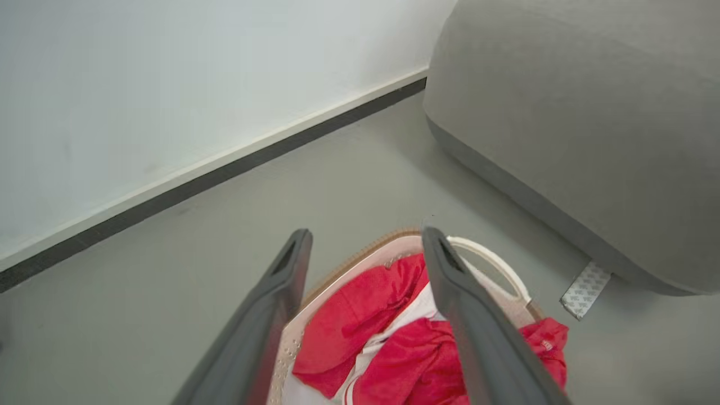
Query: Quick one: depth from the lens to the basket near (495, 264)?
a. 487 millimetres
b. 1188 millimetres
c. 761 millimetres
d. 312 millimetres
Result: d
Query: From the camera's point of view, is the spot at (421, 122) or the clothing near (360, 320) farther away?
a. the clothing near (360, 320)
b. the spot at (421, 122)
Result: b
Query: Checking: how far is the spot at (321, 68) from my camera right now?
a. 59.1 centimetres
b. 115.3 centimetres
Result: a
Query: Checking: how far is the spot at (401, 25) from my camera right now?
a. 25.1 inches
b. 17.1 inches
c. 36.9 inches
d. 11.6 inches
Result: a
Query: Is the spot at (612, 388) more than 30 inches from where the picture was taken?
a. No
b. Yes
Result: a
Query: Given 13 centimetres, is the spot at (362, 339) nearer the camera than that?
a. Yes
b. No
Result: b
